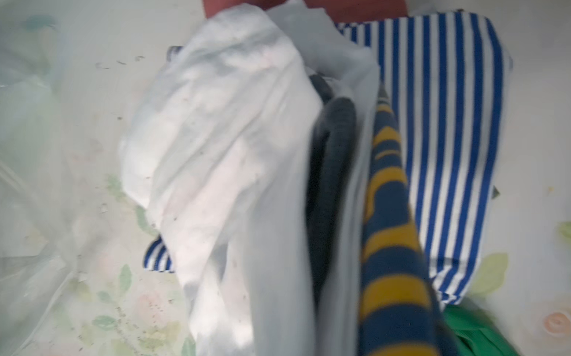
Okay, how far behind pixel <437, 259> does pixel <528, 85> sit?
(A) 55 millimetres (B) 90 millimetres
A
Okay, how far behind pixel <171, 97> does pixel <7, 120> sit?
(A) 357 millimetres (B) 192 millimetres (C) 103 millimetres
B
Report the depth value at pixel <30, 101>.
(A) 345 millimetres (B) 160 millimetres
A
Pixel <43, 40> closer than 180 millimetres to the lens?
(A) Yes (B) No
B
What distance is there between pixel <30, 101> and pixel <94, 216>?
(A) 111 millimetres (B) 165 millimetres (C) 50 millimetres (D) 75 millimetres
B
